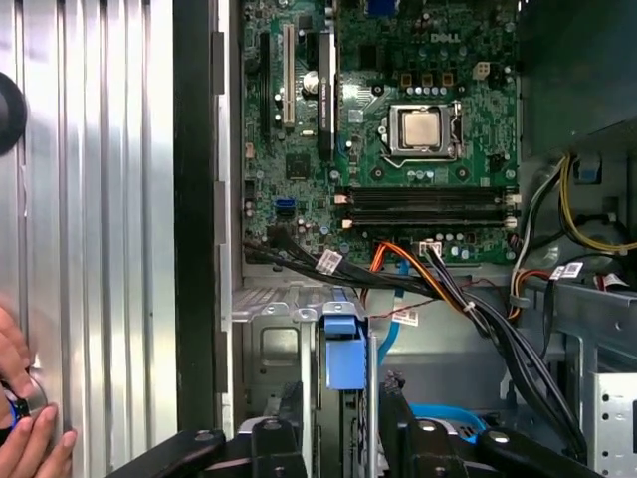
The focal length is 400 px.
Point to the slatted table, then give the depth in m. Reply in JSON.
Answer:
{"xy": [100, 199], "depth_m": 0.369}

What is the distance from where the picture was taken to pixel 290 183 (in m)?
0.349

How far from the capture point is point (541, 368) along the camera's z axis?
0.265 m

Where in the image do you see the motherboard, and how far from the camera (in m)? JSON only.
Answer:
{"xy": [329, 169], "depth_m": 0.349}

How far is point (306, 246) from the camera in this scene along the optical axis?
34.8cm

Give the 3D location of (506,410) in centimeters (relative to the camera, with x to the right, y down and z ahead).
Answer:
(17.8, 15.7, 36.8)

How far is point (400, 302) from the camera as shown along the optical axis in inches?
12.25

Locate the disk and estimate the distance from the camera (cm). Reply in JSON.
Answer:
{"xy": [344, 352], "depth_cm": 21.2}

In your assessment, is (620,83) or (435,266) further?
(435,266)

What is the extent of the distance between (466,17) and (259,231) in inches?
10.41

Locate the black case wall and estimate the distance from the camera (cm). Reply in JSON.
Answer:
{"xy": [194, 199], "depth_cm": 19.3}

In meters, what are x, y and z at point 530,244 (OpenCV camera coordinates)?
(0.187, 0.000, 0.345)

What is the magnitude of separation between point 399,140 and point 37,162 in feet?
1.106

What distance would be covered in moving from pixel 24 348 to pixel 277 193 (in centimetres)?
27.9

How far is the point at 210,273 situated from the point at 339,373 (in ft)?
0.286

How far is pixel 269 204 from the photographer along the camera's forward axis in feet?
1.143

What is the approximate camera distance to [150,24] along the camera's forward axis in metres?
0.368

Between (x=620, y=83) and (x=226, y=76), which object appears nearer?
(x=226, y=76)

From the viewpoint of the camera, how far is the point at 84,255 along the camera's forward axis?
370mm

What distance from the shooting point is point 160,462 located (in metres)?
0.091

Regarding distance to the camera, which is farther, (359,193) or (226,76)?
(359,193)
